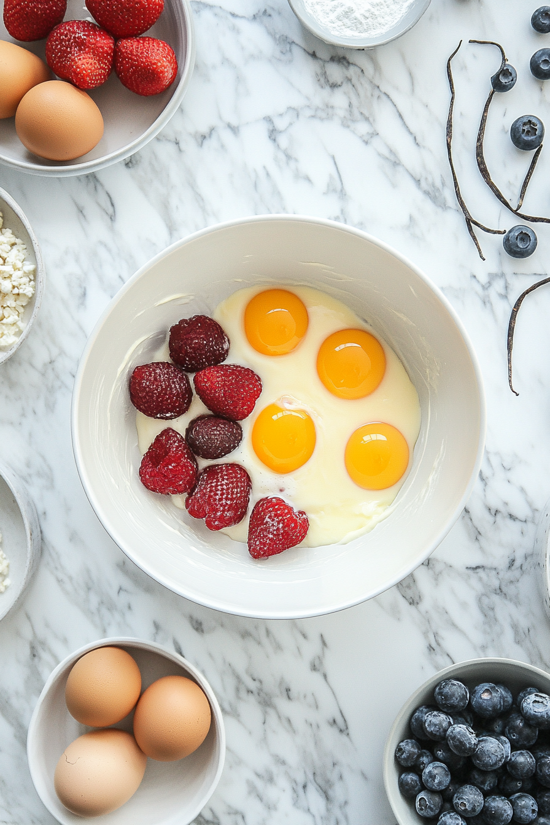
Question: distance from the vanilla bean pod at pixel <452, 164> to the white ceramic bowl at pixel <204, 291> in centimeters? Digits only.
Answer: 17.8

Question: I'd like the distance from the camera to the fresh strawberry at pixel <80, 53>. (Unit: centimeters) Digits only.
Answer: 51.8

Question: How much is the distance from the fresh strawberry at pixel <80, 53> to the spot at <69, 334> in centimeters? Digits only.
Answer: 16.7

